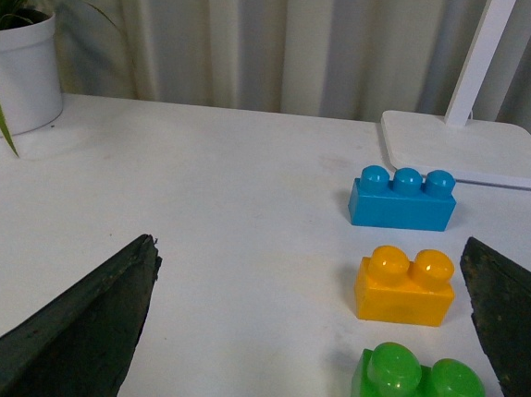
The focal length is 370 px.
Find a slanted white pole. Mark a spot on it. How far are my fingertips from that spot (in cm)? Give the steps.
Where the fingertips would meet: pixel (308, 247), depth ≈ 10.2 cm
Slanted white pole: pixel (488, 37), depth ≈ 47.9 cm
Ahead = object depth − fingertip depth = 47.9 − 10.2 = 37.7 cm
Right of the fingertips ≈ 27.5 cm
Down from the fingertips ≈ -20.7 cm
Straight-line distance = √(ahead² + right² + down²) = √(37.7² + 27.5² + (-20.7)²) = 51.0 cm
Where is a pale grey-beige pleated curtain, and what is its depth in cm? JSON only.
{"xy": [281, 28], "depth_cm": 61.1}
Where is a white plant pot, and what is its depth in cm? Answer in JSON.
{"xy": [16, 73], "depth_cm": 45.1}
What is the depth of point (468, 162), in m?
0.465
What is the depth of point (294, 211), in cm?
39.5
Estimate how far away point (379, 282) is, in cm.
26.7
